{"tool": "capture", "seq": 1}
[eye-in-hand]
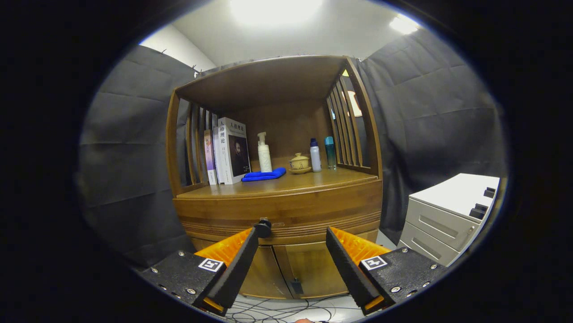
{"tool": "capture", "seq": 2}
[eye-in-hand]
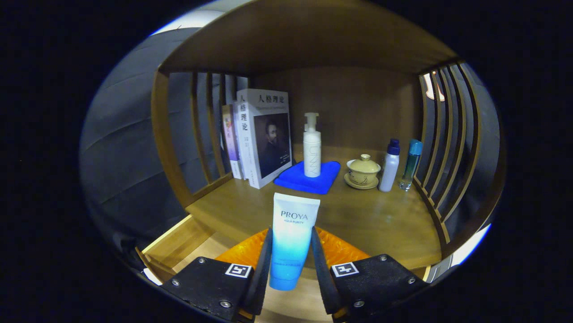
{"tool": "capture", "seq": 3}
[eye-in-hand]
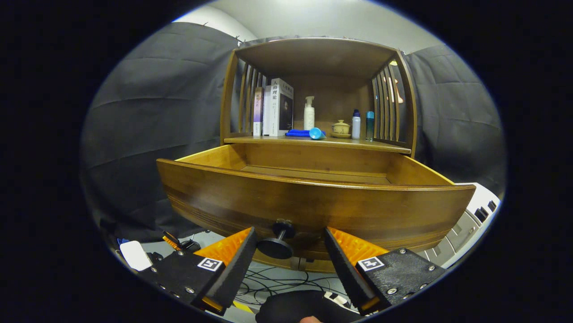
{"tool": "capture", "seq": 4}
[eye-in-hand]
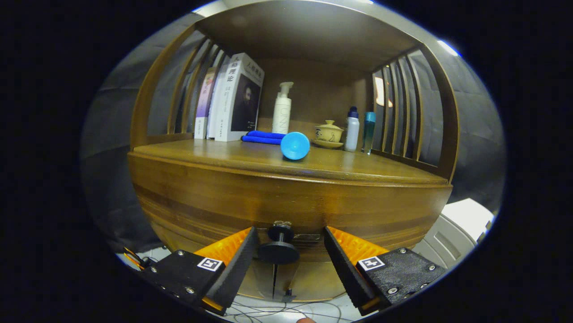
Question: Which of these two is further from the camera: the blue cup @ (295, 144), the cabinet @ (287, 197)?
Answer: blue cup

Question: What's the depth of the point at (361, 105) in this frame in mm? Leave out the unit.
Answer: 427

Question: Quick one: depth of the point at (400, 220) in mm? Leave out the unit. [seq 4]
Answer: 132

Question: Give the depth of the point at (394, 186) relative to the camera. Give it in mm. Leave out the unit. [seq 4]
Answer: 121

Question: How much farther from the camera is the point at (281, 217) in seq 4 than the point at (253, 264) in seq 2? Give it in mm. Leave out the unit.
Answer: 59

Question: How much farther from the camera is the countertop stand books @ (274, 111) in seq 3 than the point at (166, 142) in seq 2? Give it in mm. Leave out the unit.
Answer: 294

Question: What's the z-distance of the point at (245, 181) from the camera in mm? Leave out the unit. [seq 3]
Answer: 142

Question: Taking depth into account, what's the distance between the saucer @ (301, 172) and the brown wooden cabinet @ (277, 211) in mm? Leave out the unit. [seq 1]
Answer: 256

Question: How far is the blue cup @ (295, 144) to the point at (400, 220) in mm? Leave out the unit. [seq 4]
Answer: 167

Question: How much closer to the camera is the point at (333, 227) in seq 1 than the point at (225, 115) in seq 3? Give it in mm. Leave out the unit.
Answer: 110

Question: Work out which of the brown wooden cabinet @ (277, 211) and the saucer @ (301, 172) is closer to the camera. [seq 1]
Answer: brown wooden cabinet

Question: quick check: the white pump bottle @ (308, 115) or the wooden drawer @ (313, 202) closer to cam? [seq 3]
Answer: wooden drawer

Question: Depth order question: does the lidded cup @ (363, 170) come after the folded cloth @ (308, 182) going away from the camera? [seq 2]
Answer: Nope.

